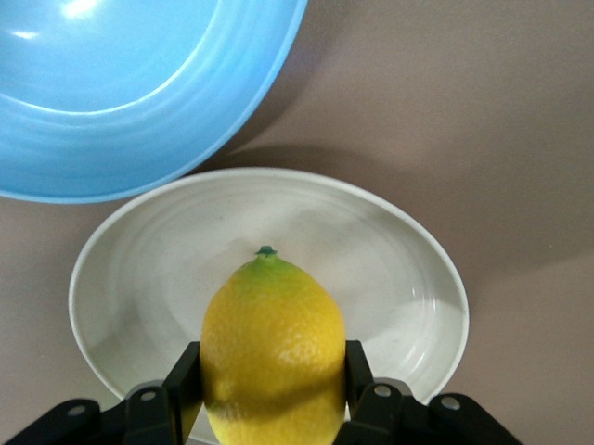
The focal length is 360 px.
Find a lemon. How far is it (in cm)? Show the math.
Position in the image: (273, 337)
Edge pixels: (200, 345), (344, 345)
Size in pixels = 344 − 200 = 144 px
Actual size ≈ 5.6 cm
Distance = focal length × actual size ÷ size in pixels = 360 × 5.6 ÷ 144 = 14.0 cm
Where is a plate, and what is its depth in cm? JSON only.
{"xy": [151, 268], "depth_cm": 17.3}
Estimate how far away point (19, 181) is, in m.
0.132
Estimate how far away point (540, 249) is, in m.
0.181
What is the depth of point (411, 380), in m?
0.202
